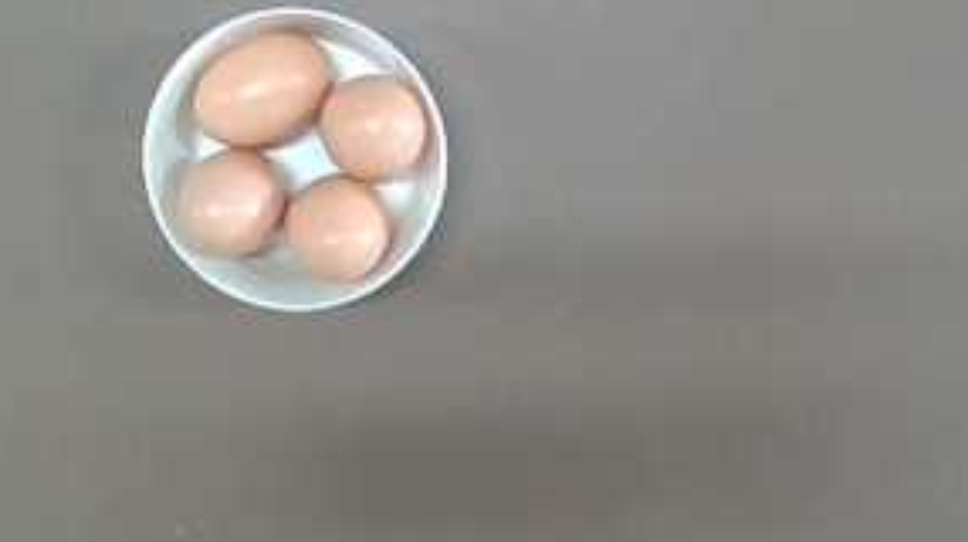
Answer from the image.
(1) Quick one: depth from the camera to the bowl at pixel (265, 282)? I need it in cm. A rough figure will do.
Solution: 53 centimeters
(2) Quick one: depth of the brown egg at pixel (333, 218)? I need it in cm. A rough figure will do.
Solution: 51 centimeters
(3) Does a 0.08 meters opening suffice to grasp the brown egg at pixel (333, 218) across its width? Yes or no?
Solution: yes
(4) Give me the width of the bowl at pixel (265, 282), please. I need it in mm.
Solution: 120 millimeters
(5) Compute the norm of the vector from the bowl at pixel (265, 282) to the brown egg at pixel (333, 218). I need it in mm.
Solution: 41 millimeters
